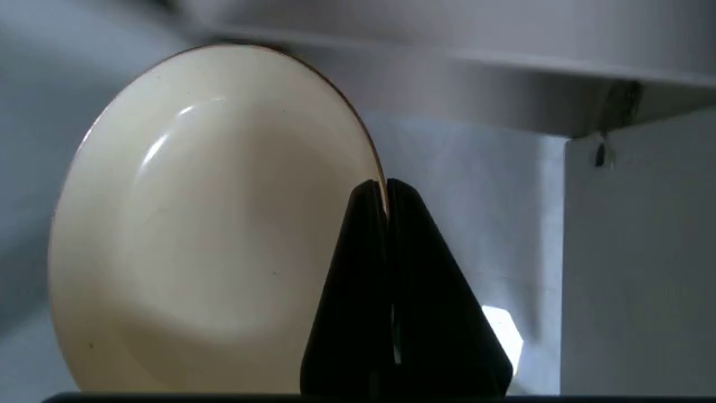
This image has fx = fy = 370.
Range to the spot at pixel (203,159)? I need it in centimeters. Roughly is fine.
17 centimetres

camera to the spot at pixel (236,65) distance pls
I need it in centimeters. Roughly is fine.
15 centimetres

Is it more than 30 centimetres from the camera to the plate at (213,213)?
nope

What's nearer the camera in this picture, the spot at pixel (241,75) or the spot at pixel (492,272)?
the spot at pixel (241,75)

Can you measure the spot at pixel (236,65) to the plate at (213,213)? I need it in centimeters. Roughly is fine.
6 centimetres

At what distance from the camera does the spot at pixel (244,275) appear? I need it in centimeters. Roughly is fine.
16 centimetres

